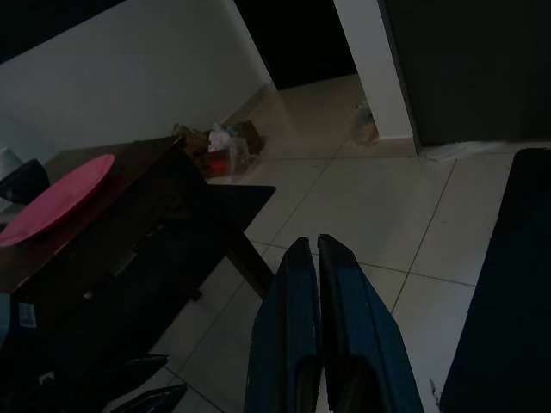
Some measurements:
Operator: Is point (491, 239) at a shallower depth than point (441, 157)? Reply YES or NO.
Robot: YES
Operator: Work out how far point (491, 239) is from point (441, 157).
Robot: A straight line from point (491, 239) to point (441, 157) would be 44 cm long.
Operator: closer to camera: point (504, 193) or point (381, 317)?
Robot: Of the two, point (504, 193) and point (381, 317), the one nearest the camera is point (381, 317).
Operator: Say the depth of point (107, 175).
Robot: Measured from the camera, point (107, 175) is 56 cm away.
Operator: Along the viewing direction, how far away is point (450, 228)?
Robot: The camera is separated from point (450, 228) by 105 cm.
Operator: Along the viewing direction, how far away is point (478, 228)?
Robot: The image puts point (478, 228) at a depth of 101 cm.
